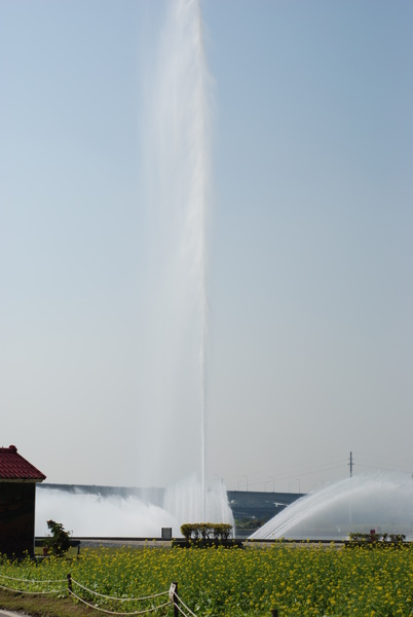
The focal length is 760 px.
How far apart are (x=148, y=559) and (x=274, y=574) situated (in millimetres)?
6416

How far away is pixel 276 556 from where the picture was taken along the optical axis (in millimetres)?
21000

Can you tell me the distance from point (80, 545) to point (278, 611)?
25.9m

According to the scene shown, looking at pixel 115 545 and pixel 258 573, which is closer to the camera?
pixel 258 573

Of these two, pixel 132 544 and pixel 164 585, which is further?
pixel 132 544

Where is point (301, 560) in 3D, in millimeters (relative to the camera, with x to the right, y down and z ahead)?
(2454, 6512, 19672)

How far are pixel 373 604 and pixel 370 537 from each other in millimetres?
20961

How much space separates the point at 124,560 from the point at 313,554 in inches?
223

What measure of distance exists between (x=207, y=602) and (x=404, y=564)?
547cm

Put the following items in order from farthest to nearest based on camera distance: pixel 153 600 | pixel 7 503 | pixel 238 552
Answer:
pixel 7 503
pixel 238 552
pixel 153 600

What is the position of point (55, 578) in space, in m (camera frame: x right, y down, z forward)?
(-4.44, 7.96, 22.48)

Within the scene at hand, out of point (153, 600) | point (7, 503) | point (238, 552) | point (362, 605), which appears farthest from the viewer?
point (7, 503)

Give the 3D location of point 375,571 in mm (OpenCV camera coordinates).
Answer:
(3996, 6207, 18016)

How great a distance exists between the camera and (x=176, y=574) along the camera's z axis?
60.9 ft

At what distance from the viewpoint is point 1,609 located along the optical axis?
20.2 m

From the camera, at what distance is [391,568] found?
18.0 metres

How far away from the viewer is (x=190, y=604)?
16.1 m

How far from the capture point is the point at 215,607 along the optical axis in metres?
15.8

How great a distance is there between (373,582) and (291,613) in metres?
2.71

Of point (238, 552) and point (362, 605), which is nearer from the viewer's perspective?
point (362, 605)

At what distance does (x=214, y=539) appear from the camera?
33719 millimetres

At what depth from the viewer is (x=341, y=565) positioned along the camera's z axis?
18.9 meters

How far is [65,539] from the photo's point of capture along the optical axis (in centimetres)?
3169
